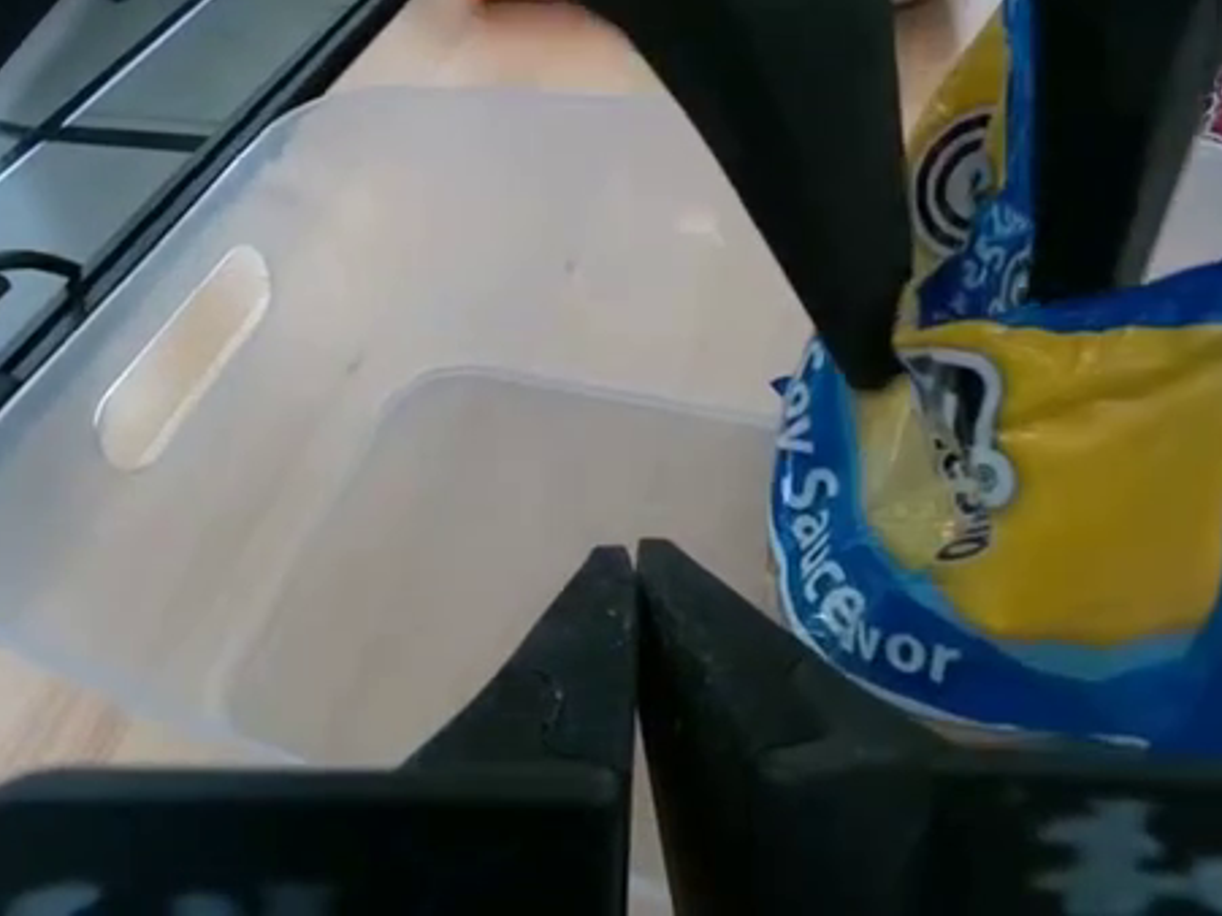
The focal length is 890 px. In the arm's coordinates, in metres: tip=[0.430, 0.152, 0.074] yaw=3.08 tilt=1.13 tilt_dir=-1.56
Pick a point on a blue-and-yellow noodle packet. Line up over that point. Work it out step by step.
Blue-and-yellow noodle packet: at (1093, 524)
Going straight down, the gripper lands at: (658, 813)
Offset right in the image: about 0.047 m
Offset up in the image: about -0.008 m, ignoring height (the point only appears above the landing spot because of the viewpoint)
Image right, in the arm's axes = (cos(yaw), sin(yaw)) = (cos(3.08), sin(3.08)) = (-0.998, 0.062)
Image up, in the arm's axes = (-sin(yaw), cos(yaw)) = (-0.062, -0.998)
Move = offset right * image right + offset up * image up = 0.047 * (-0.998, 0.062) + (-0.008) * (-0.062, -0.998) = (-0.046, 0.011) m
Goal = tip + move = (0.430, 0.152) + (-0.046, 0.011) = (0.384, 0.163) m
Length of the move = sqrt((-0.046)^2 + 0.011^2) = 0.047 m
Lined up before moving (within 0.02 m)? 0.047 >= 0.02, so no
